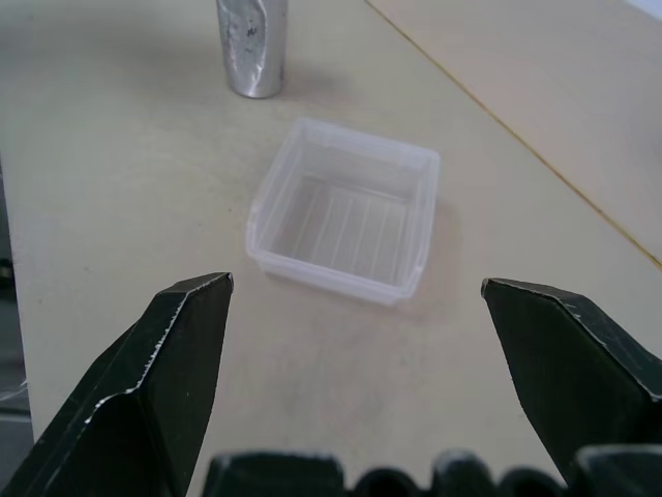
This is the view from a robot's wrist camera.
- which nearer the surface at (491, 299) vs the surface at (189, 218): The surface at (491, 299).
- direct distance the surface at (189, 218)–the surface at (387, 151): 13.8 cm.
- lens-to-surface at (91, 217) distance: 26.0 cm.
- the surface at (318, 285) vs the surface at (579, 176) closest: The surface at (318, 285).
